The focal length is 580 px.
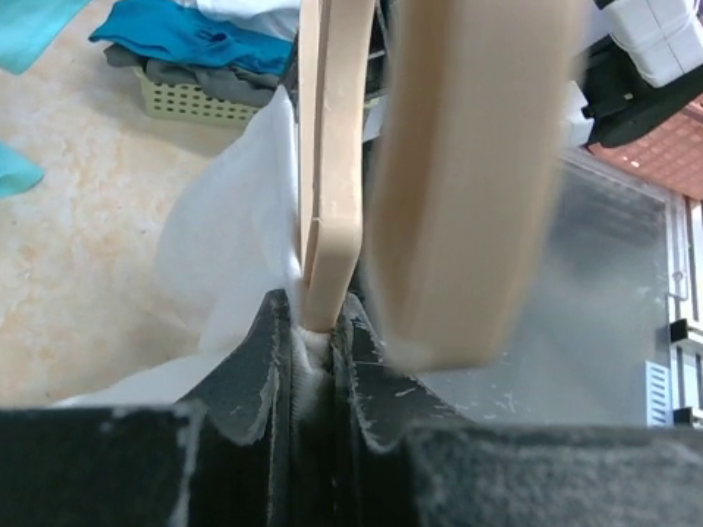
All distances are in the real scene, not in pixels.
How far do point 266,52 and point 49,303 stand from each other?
0.368 m

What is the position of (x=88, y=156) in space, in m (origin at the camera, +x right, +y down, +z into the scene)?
(-0.310, -0.126, 0.650)

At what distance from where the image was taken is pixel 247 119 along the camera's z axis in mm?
714

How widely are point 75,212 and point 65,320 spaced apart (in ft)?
0.415

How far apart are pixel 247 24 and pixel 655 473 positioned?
0.747 m

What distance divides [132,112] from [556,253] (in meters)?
0.601

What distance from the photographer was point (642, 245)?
0.882 meters

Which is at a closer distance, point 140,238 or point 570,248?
point 140,238

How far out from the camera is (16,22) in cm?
39.6

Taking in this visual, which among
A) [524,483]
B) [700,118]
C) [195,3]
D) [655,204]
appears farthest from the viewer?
[655,204]

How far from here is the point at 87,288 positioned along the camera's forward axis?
590mm

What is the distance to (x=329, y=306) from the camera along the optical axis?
0.118 m

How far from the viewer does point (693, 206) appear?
3.148 feet

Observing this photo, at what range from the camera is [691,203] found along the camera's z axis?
96.2 cm

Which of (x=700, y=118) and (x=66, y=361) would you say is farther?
(x=700, y=118)

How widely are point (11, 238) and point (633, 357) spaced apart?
2.553 feet

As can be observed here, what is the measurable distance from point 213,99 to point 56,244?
0.245 meters

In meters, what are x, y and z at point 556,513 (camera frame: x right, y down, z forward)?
(0.011, 0.013, 0.032)

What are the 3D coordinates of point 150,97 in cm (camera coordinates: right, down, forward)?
(-24.0, -19.8, 66.1)

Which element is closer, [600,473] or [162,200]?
[600,473]

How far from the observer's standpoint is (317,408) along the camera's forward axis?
0.112m

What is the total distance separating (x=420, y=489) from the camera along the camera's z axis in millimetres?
32

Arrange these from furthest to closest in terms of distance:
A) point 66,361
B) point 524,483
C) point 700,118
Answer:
point 700,118, point 66,361, point 524,483
